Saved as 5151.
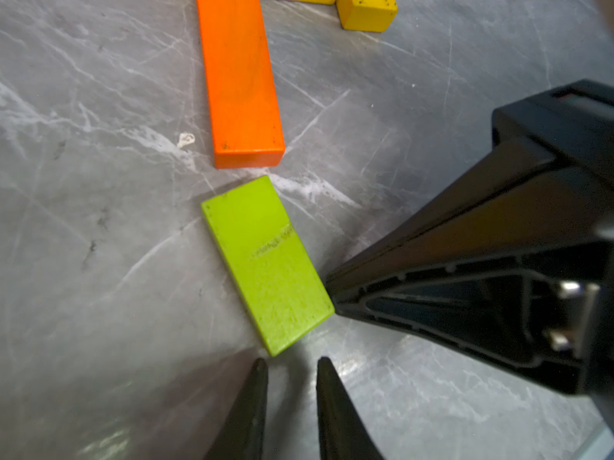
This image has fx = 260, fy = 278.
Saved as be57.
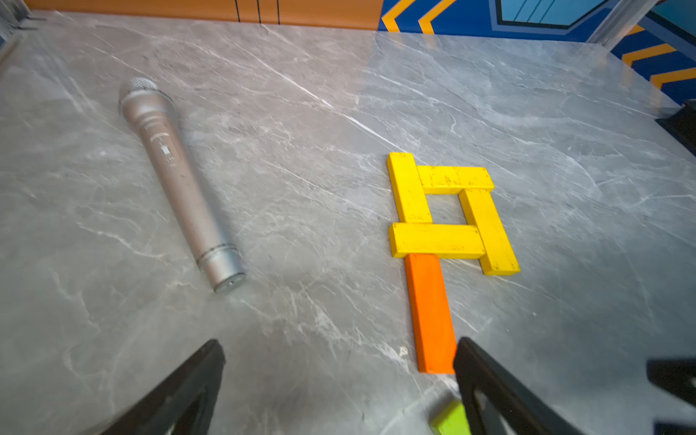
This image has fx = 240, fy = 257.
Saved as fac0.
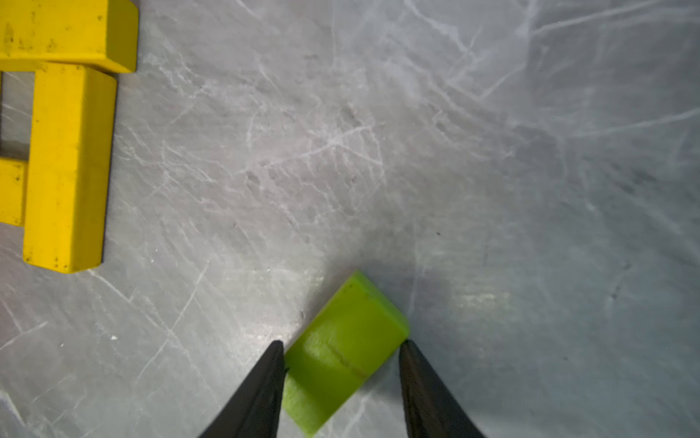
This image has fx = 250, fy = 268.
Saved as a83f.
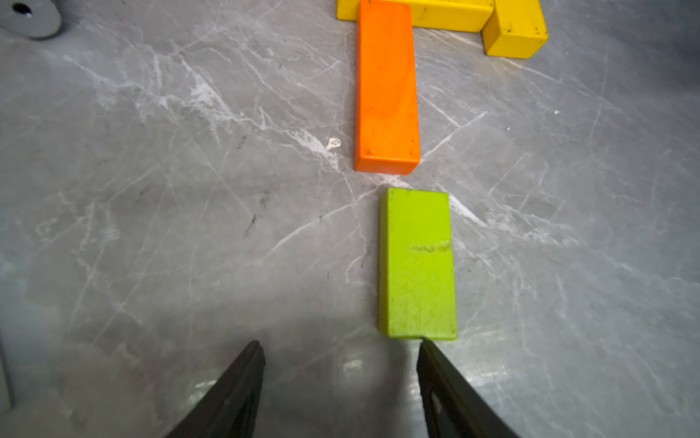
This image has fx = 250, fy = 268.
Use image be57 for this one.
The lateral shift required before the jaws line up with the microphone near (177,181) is 142mm to the left.
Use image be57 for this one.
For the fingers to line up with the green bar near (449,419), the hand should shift 76mm to the right.
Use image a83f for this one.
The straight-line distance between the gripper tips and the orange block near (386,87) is 113mm.
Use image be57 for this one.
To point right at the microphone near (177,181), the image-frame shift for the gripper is up.
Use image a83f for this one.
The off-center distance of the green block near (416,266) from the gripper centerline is 30mm to the right.
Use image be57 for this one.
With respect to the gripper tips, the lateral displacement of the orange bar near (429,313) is 73mm to the right.
